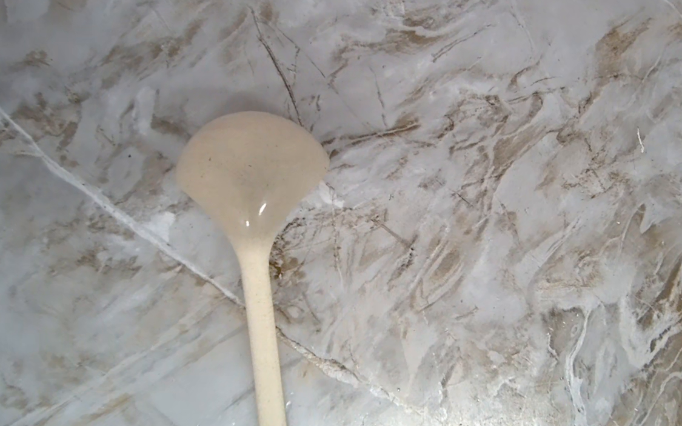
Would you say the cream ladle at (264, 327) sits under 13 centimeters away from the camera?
No
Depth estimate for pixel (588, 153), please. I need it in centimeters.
Roughly 29.8 centimeters
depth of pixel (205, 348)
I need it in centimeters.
Roughly 27.2 centimeters
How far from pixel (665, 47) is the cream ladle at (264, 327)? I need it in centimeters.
Roughly 36.6 centimeters
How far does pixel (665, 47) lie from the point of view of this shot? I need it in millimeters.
Roughly 310 millimeters
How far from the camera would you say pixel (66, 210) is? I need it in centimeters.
Roughly 27.4 centimeters
